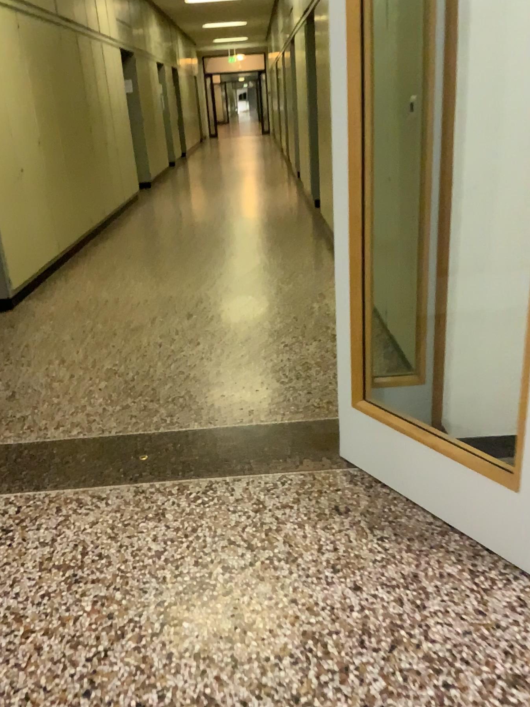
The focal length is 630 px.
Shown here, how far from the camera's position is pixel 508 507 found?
1.90 metres

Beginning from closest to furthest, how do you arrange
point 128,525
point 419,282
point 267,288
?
point 128,525, point 419,282, point 267,288

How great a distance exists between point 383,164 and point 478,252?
1.14 meters

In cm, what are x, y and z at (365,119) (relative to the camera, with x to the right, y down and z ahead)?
(36, -83, 223)

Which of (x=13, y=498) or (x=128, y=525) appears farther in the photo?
(x=13, y=498)

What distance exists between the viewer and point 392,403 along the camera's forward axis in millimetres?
2651

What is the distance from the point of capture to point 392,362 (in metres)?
3.14

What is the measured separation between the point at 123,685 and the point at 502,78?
2.10m

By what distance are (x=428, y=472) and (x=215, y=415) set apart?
1.17 m

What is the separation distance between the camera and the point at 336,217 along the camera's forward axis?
85.8 inches

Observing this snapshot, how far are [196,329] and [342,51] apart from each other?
2.42 metres

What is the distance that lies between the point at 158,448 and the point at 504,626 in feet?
5.09

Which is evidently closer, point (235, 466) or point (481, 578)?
point (481, 578)

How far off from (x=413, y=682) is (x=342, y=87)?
5.71 ft

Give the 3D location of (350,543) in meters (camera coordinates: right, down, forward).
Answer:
(0.28, 0.63, 2.10)

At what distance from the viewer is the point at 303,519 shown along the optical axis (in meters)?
2.24

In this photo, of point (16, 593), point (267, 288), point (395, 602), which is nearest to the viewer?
point (395, 602)

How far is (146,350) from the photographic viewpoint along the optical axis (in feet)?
12.7

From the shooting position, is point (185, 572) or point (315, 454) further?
point (315, 454)

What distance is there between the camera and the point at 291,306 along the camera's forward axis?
448 centimetres

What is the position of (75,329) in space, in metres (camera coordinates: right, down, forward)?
(-1.29, -0.16, 4.33)

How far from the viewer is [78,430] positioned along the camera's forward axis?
117 inches

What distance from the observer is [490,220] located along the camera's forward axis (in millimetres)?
2193
